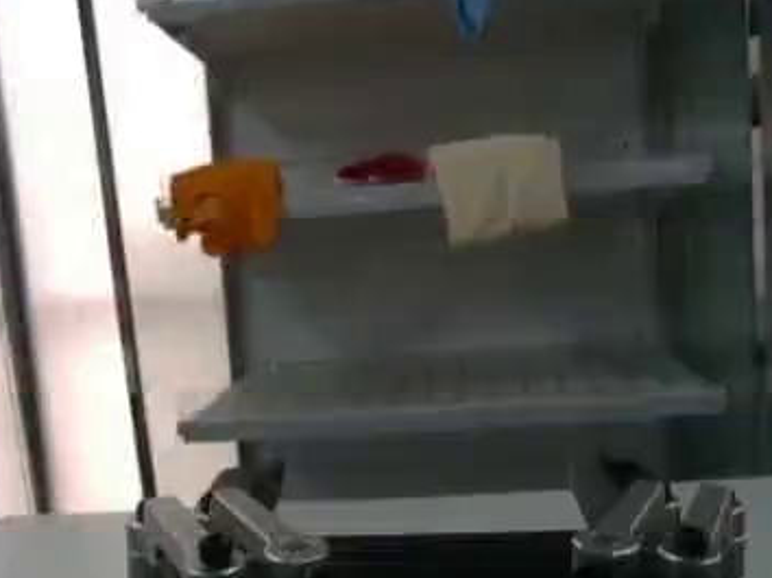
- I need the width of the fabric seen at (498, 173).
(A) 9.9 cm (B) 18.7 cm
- (B) 18.7 cm
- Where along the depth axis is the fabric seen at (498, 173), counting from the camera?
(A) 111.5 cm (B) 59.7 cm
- (A) 111.5 cm
